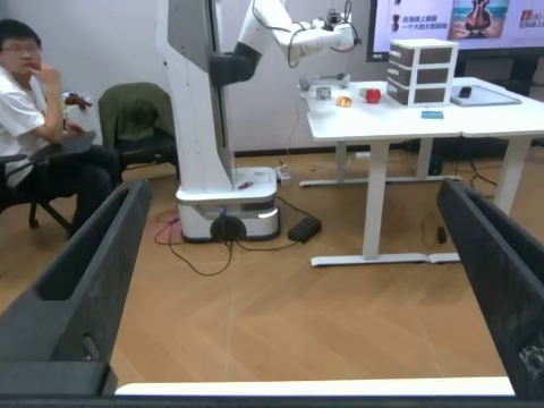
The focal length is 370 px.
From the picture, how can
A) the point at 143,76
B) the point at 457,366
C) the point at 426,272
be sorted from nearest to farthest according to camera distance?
the point at 457,366
the point at 426,272
the point at 143,76

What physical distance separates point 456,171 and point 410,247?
1176 millimetres

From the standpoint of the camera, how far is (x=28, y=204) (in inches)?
105.67

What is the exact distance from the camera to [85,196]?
5.990 ft

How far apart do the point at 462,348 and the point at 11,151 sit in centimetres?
215.0

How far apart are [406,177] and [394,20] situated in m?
1.090

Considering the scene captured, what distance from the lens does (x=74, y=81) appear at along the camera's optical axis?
2952 millimetres

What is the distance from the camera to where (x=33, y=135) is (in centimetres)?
168.6

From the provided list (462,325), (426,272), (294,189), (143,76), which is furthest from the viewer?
(143,76)

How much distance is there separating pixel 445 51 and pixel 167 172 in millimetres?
2236

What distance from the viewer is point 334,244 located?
6.752ft

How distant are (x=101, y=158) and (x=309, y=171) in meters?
1.589

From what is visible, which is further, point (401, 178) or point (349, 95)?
point (401, 178)

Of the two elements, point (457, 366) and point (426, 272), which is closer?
point (457, 366)

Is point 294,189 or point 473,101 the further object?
point 294,189

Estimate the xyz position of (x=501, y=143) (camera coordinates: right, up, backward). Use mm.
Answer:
(1864, 493, -2983)

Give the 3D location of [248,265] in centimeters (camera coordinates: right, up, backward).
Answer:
(-12.2, -32.4, -192.6)

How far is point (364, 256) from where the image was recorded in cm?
186.7

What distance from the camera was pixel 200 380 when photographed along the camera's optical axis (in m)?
1.337

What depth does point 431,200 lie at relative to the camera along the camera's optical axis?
2456 millimetres

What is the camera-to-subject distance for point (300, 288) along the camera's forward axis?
175.3cm

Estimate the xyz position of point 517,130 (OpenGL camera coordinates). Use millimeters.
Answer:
(969, 289, -1449)

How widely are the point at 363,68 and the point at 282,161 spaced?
3.329 ft
